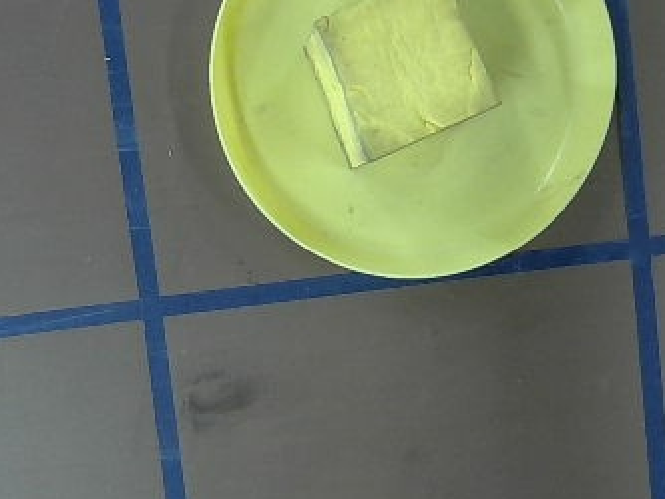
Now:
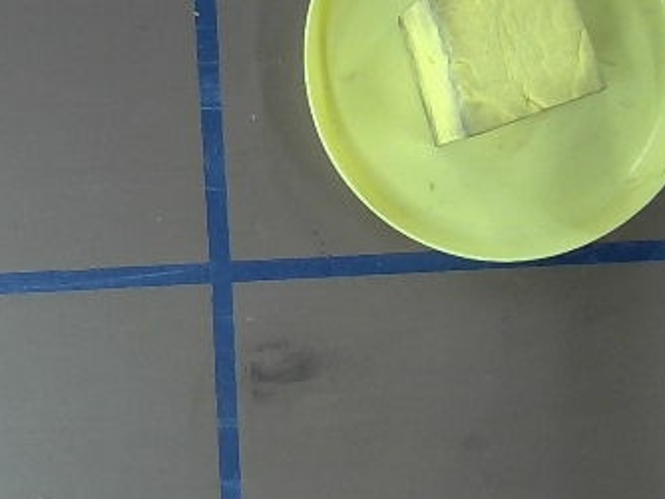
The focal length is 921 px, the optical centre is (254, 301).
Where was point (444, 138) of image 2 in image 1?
[355, 162]
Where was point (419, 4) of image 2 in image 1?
[314, 36]
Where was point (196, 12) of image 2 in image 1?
[106, 58]
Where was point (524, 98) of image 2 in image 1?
[421, 120]
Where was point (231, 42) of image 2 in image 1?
[143, 84]
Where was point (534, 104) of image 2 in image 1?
[431, 125]
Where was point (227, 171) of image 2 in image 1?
[150, 210]
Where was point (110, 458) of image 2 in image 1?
[58, 498]
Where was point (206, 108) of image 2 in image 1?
[123, 149]
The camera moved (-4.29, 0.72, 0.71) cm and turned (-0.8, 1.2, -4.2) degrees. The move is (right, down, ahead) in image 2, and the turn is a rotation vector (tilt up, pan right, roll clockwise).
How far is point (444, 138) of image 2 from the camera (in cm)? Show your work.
In image 1: (355, 162)
Lens distortion: small
With the camera's turn undone = (355, 162) rotated by (0.8, -1.2, 4.2) degrees = (346, 156)
Shift in x = 346 - 444 = -98 px
Pixels from centre = 346 - 254 = 92 px
Depth = (focal length * move right - pixels from centre * move ahead) / shift = (921 * (-4.29) - 92 * 0.71) / (-98) = (-3951.09 - 65.32) / (-98) = -4016.41 / (-98) = 41.0 cm
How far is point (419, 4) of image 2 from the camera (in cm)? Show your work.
In image 1: (314, 36)
Lens distortion: small
With the camera's turn undone = (314, 36) rotated by (0.8, -1.2, 4.2) degrees = (315, 27)
Shift in x = 315 - 419 = -104 px
Pixels from centre = 315 - 254 = 61 px
Depth = (focal length * move right - pixels from centre * move ahead) / shift = (921 * (-4.29) - 61 * 0.71) / (-104) = (-3951.09 - 43.31) / (-104) = -3994.4 / (-104) = 38.4 cm
